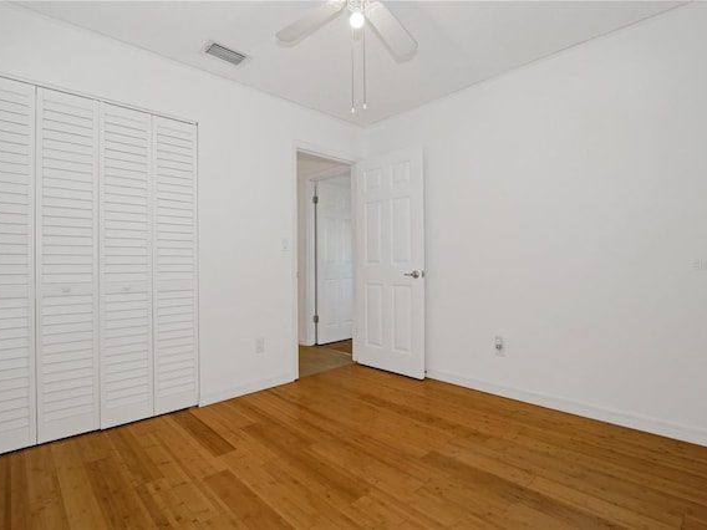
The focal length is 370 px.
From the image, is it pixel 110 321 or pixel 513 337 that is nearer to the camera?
pixel 110 321

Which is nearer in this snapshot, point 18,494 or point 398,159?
point 18,494

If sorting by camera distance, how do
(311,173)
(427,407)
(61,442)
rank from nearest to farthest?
1. (61,442)
2. (427,407)
3. (311,173)

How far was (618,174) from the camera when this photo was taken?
247 centimetres

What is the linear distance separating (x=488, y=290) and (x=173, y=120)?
9.15 feet

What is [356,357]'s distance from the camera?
13.0 feet

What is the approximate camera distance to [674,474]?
1.92 metres

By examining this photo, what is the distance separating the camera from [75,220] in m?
2.23

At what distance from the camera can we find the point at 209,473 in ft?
6.14

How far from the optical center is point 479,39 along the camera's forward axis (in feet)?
8.17

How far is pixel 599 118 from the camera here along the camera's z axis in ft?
8.33

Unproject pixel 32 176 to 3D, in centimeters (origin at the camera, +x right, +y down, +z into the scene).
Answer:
(-188, -52, 208)

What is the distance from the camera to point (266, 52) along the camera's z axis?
2.58 m

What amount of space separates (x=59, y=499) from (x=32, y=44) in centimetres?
248

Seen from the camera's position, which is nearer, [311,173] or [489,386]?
[489,386]

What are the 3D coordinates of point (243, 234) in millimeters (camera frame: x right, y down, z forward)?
(-919, -253, 3018)

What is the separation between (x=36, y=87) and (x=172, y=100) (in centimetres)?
78

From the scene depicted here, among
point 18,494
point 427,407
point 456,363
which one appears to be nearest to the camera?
point 18,494

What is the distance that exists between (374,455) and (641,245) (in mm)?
2105

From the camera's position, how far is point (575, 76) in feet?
8.61

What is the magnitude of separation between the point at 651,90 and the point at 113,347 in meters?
3.82

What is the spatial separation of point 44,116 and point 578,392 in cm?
390

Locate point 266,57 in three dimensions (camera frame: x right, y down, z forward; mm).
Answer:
(-631, -1505, 2642)
